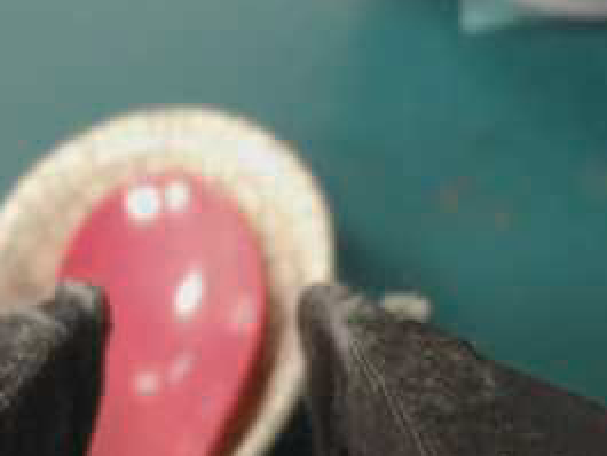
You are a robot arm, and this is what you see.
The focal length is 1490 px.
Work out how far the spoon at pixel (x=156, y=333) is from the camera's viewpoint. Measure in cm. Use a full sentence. Along the camera's viewing axis, the spoon at pixel (x=156, y=333) is 25.0 centimeters out.
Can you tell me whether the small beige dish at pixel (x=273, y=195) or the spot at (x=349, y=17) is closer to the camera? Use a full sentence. Of the spot at (x=349, y=17) and the small beige dish at pixel (x=273, y=195), the one nearer the lens is the small beige dish at pixel (x=273, y=195).
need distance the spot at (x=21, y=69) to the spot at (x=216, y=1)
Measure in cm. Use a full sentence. In the real scene, the spot at (x=21, y=69) and the spot at (x=216, y=1) are separated by 4.6 centimeters, point to point.
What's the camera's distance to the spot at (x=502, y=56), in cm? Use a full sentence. The photo places the spot at (x=502, y=56) at a depth of 31.4 centimeters.
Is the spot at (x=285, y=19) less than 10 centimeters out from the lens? no
